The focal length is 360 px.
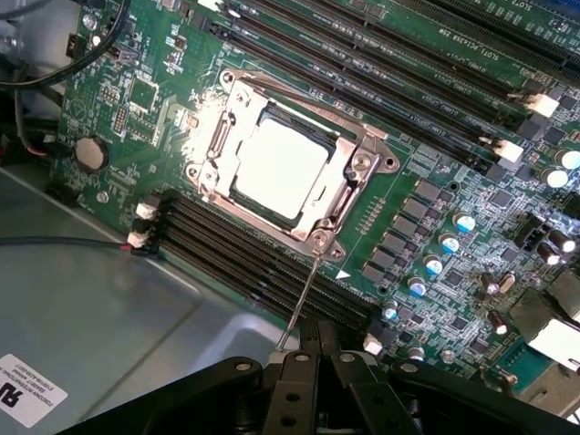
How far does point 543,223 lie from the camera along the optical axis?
0.517ft

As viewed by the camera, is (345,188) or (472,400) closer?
(472,400)

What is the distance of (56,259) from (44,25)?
151mm

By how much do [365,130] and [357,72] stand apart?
27 mm

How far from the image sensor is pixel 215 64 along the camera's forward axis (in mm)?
188

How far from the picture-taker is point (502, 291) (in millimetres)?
178

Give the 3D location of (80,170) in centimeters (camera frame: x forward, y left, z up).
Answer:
(23.1, 13.6, 3.0)

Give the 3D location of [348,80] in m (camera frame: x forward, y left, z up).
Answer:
(0.171, -0.028, 0.065)

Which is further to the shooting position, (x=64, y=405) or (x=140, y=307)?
(x=140, y=307)

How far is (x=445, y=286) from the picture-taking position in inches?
7.42

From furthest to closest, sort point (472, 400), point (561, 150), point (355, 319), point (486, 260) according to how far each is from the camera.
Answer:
point (355, 319)
point (486, 260)
point (561, 150)
point (472, 400)

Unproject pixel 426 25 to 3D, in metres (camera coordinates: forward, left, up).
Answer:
(0.158, -0.060, 0.085)

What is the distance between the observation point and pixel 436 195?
0.557 ft

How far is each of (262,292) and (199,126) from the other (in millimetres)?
103

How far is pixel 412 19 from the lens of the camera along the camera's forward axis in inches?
6.26

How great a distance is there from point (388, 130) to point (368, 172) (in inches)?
0.86

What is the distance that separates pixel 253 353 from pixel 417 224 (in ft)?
0.380

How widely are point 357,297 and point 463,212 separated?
0.238 ft

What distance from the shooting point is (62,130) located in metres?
0.227

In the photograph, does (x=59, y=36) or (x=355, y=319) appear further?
(x=59, y=36)

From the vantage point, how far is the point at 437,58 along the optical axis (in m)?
0.159

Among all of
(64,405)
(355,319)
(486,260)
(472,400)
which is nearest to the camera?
(472,400)

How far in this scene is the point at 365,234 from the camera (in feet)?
0.630
